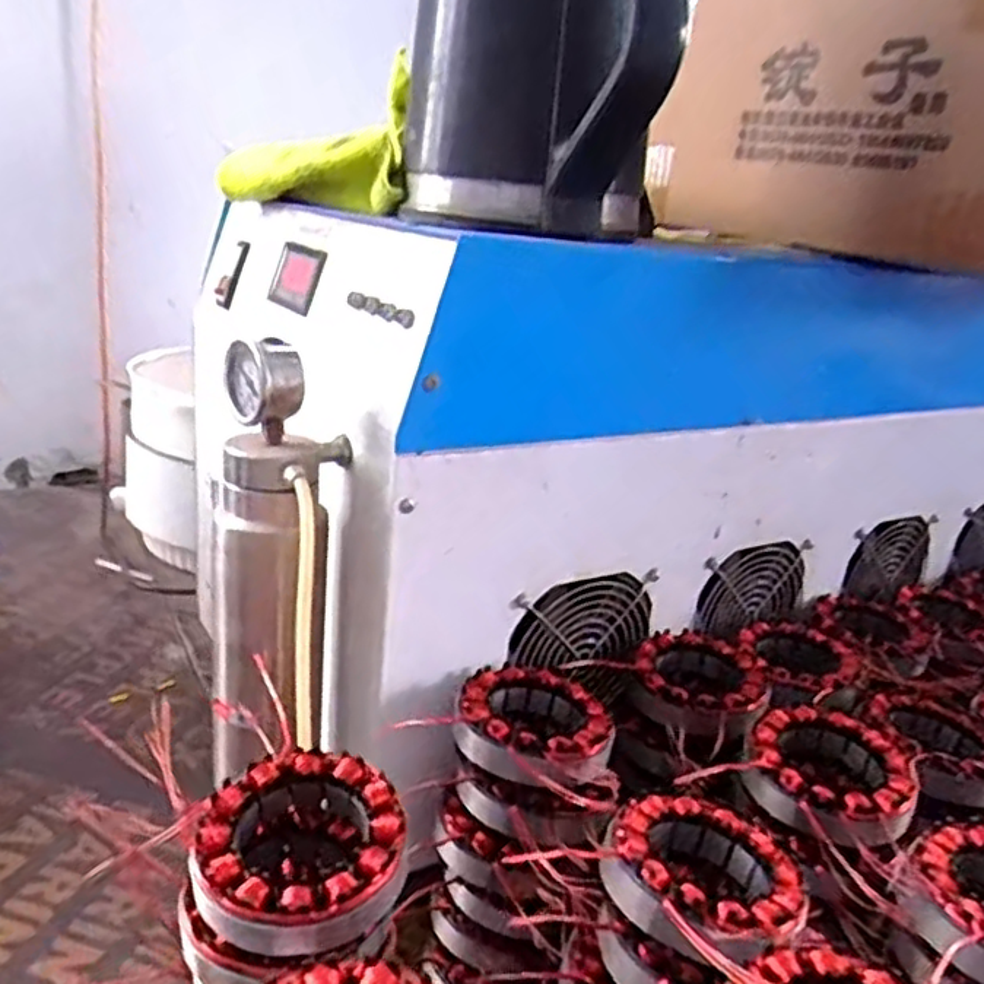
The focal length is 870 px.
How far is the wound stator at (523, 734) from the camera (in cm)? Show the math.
Edges: (453, 726), (614, 726)
Actual size ~ 9.0 cm
Apparent size = 614 - 453 = 161 px
Depth = focal length * actual size / apparent size = 870 * 9.0 / 161 = 48.6 cm
